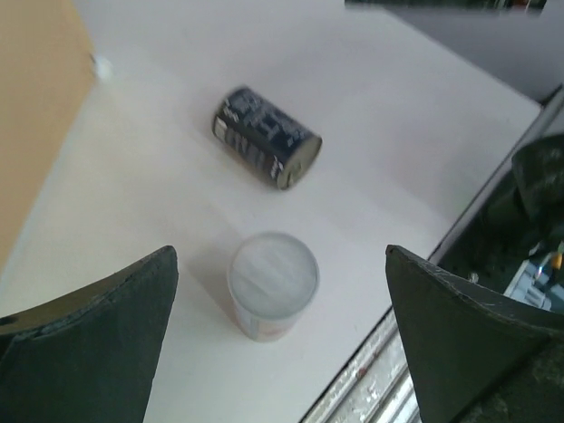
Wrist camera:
Input: From the camera, how far is the surface at x=528, y=236, in inches? Format: JSON
Output: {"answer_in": 14.5}
Input: How far does the camera sit from the surface at x=505, y=48, in inches? Format: JSON
Output: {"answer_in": 22.5}
Input: Quick sanity check: the surface at x=331, y=10 more than 30 in out from the camera? Format: JSON
Output: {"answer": false}
Input: Please report the distance between the lens and the surface at x=216, y=317. [inches] Format: JSON
Output: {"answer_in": 13.8}
